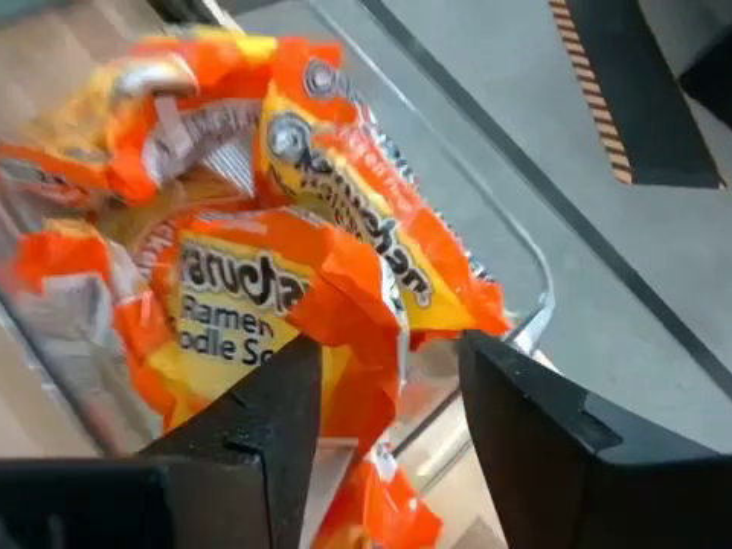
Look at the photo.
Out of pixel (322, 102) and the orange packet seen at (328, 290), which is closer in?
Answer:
the orange packet seen at (328, 290)
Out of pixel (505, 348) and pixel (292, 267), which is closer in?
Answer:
pixel (505, 348)
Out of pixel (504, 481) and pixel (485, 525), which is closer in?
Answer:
pixel (504, 481)
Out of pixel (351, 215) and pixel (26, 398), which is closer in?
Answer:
pixel (351, 215)
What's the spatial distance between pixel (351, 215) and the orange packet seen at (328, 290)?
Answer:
Around 6.2 cm, point to point.
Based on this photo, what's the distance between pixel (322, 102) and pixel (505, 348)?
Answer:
That's roughly 11.1 cm.
